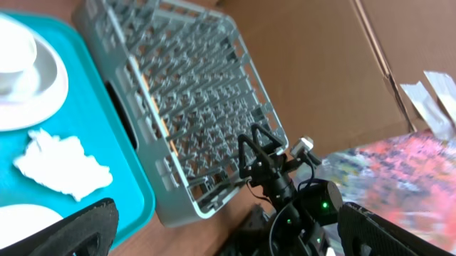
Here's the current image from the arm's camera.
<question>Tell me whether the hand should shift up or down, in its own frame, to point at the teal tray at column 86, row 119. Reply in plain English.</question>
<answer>In the gripper's frame, pointing straight at the teal tray at column 86, row 119 requires the gripper to move down.</answer>
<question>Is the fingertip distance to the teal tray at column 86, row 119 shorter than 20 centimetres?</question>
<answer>no</answer>
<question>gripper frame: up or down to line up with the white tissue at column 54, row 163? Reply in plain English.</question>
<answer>In gripper coordinates, the vertical direction toward the white tissue at column 54, row 163 is down.</answer>
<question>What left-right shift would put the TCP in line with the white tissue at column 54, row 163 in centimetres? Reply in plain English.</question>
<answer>For the white tissue at column 54, row 163: 24.6 centimetres to the left.</answer>
